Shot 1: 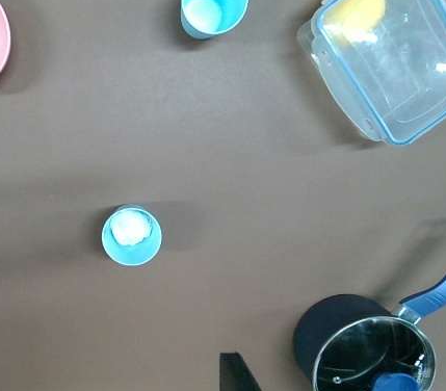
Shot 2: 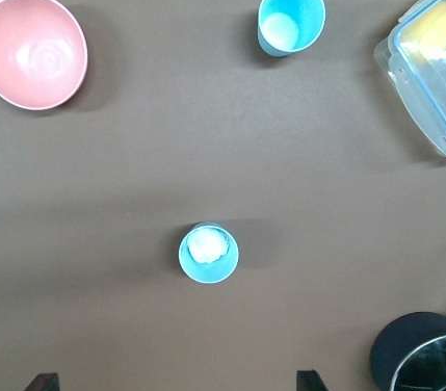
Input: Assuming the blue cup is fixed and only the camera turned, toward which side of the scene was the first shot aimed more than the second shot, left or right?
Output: right
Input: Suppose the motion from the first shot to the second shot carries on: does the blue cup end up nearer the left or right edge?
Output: right
